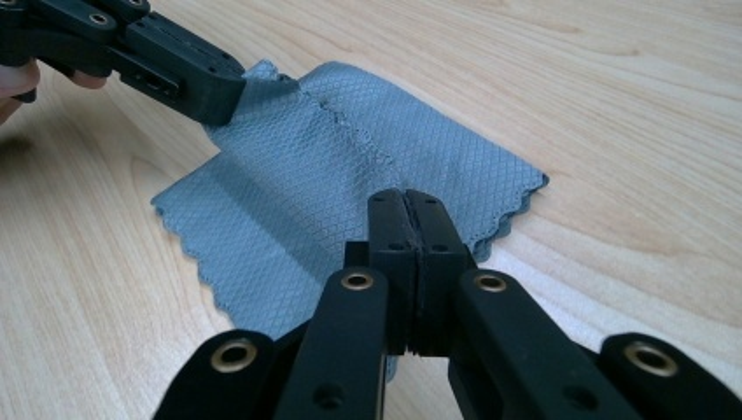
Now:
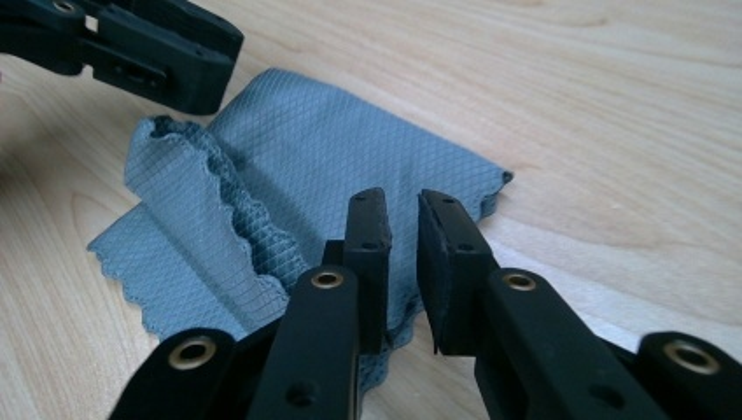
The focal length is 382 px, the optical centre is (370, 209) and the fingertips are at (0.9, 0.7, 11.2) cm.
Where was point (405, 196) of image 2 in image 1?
[452, 181]
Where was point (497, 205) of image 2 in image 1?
[530, 204]
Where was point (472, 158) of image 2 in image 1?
[515, 157]
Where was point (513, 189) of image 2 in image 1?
[546, 191]
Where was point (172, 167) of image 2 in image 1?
[241, 136]
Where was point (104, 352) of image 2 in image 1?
[158, 298]
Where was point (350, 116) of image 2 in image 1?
[404, 109]
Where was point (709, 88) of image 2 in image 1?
[730, 120]
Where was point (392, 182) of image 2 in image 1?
[441, 167]
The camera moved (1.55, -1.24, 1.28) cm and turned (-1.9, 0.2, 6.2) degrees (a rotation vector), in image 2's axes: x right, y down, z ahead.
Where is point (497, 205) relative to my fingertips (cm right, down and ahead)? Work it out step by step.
In image 1: (530, 204)
Lens distortion: small
Corrected for the turn = (530, 204) rotated by (1.9, -0.2, -6.2) degrees = (527, 174)
Parallax in y = 174 − 205 = -31 px
Pixels from centre = 174 − 209 = -35 px
Depth = (focal length × move down − pixels from centre × move ahead) ÷ parallax = (382 × (-1.24) − (-35) × 1.28) ÷ (-31) = (-473.68 − (-44.8)) ÷ (-31) = -428.88 ÷ (-31) = 13.8 cm
Right of the camera = (x − centre x) × depth ÷ focal length = (497 − 370) × 13.8 ÷ 382 = 4.6 cm
Down from the camera = (y − centre y) × depth ÷ focal length = (205 − 209) × 13.8 ÷ 382 = -0.1 cm
Offset = (right, down, depth) − fingertips = (4.6, -0.1, 13.8) − (0.9, 0.7, 11.2) = (3.7, -0.8, 2.6) cm
Would the fingertips close on that exact spot? no
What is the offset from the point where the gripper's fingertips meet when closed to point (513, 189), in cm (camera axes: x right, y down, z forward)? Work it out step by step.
In image 1: (546, 191)
Lens distortion: small
Corrected for the turn = (546, 191) rotated by (1.9, -0.2, -6.2) degrees = (541, 159)
Parallax in y = 159 − 189 = -30 px
Pixels from centre = 159 − 209 = -50 px
Depth = (focal length × move down − pixels from centre × move ahead) ÷ parallax = (382 × (-1.24) − (-50) × 1.28) ÷ (-30) = (-473.68 − (-64)) ÷ (-30) = -409.68 ÷ (-30) = 13.7 cm
Right of the camera = (x − centre x) × depth ÷ focal length = (513 − 370) × 13.7 ÷ 382 = 5.1 cm
Down from the camera = (y − centre y) × depth ÷ focal length = (189 − 209) × 13.7 ÷ 382 = -0.7 cm
Offset = (right, down, depth) − fingertips = (5.1, -0.7, 13.7) − (0.9, 0.7, 11.2) = (4.2, -1.4, 2.5) cm
Would the fingertips close on that exact spot? no
